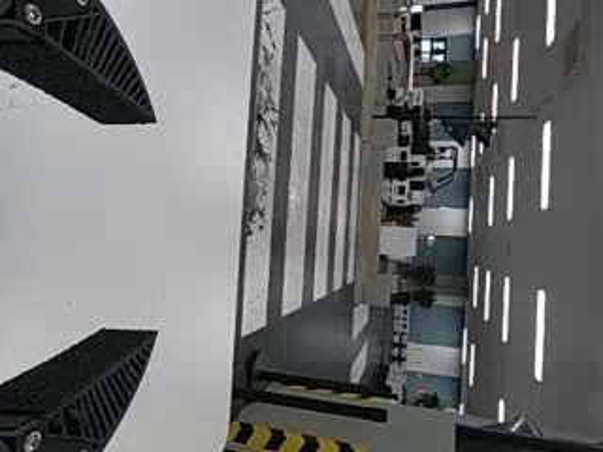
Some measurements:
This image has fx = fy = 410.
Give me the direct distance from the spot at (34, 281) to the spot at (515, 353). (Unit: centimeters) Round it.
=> 804
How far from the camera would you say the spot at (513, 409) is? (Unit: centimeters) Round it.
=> 687
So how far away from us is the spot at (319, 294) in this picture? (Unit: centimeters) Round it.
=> 435
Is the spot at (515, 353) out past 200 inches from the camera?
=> yep
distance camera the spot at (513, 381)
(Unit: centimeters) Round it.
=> 698
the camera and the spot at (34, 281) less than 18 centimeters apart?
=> nope
